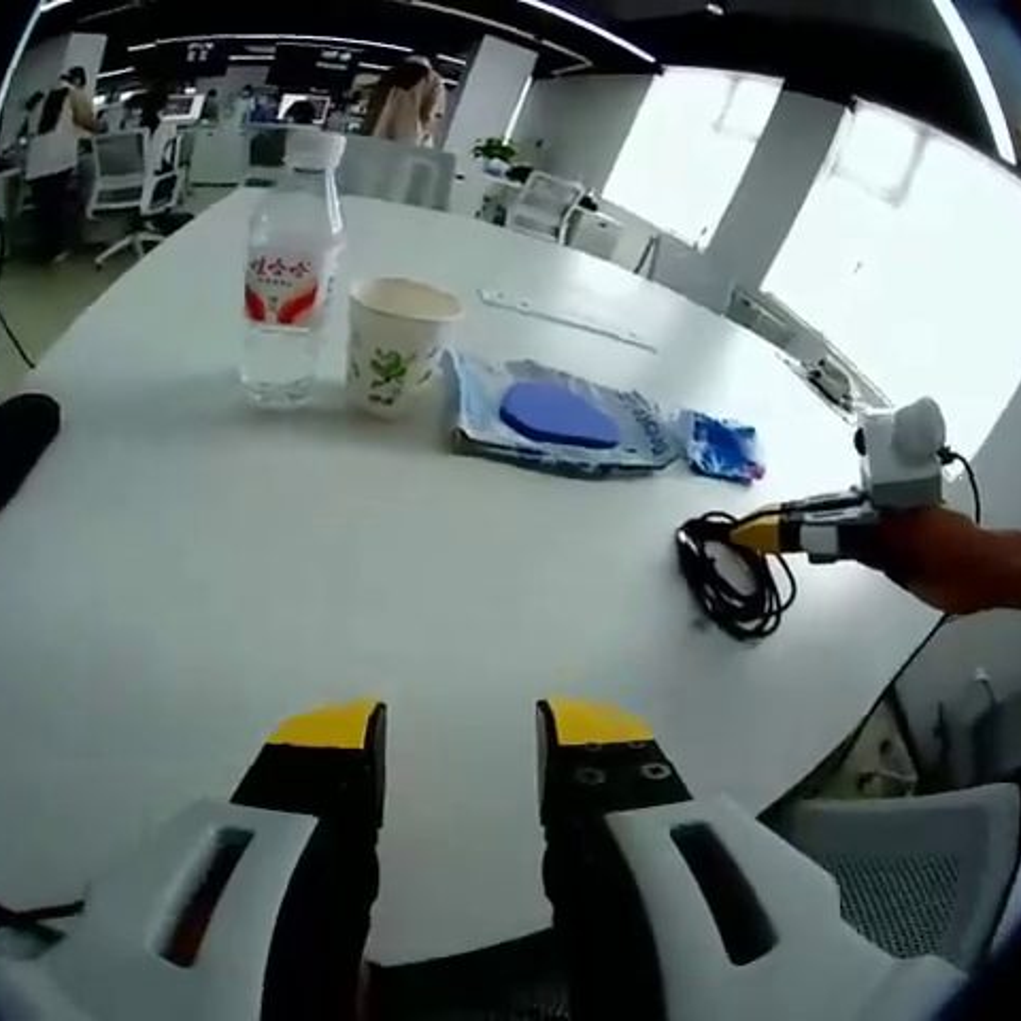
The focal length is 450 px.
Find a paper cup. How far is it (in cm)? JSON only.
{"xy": [403, 320], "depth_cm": 23.6}
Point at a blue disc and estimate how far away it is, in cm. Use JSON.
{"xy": [545, 413], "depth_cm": 34.1}
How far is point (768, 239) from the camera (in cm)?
207.8
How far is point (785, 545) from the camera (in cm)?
27.1
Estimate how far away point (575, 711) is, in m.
0.099
